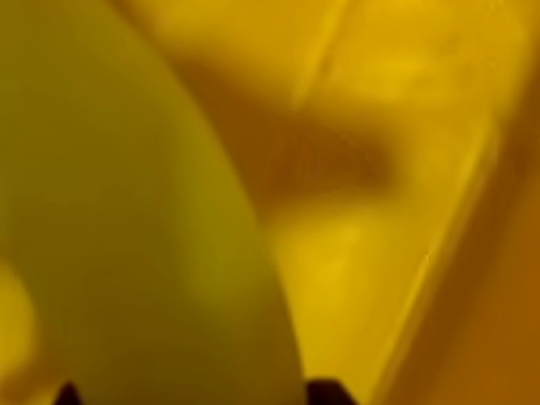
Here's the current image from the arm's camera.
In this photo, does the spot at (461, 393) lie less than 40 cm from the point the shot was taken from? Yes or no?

yes

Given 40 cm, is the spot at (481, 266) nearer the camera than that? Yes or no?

yes

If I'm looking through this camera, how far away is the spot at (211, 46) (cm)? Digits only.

21.6

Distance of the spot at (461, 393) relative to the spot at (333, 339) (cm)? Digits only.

3.9

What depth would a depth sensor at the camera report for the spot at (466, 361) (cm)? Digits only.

22.0

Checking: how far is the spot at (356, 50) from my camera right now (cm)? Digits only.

21.7

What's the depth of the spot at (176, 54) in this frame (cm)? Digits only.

21.6

